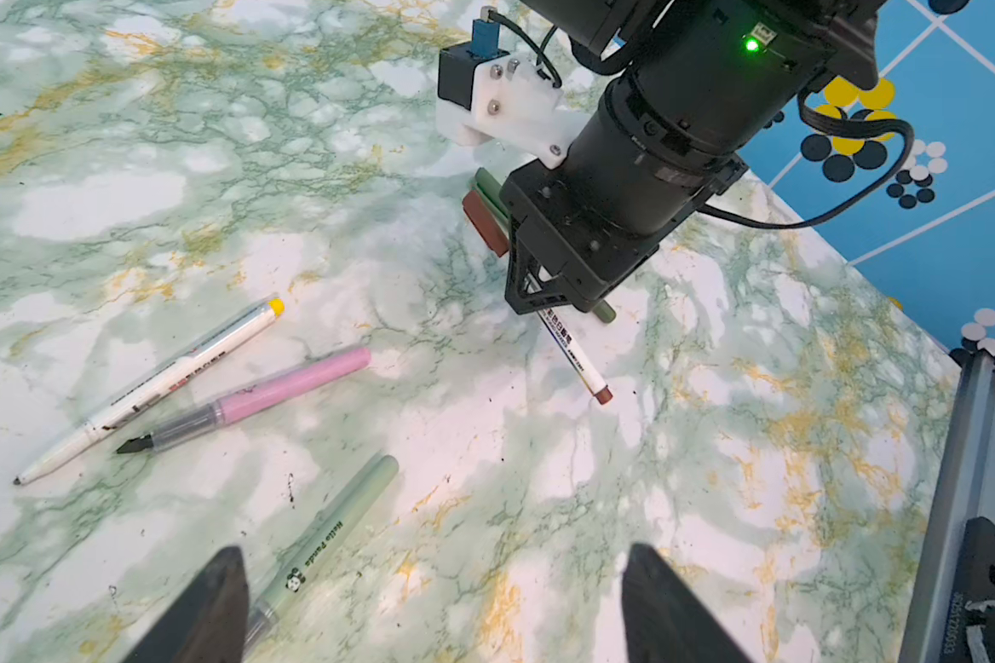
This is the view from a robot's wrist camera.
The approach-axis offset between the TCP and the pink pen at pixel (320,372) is 0.171 metres.
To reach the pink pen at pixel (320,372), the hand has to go left.
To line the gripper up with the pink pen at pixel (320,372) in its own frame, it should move 0.052 metres to the left and 0.094 metres down.
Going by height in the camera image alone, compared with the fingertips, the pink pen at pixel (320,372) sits higher.
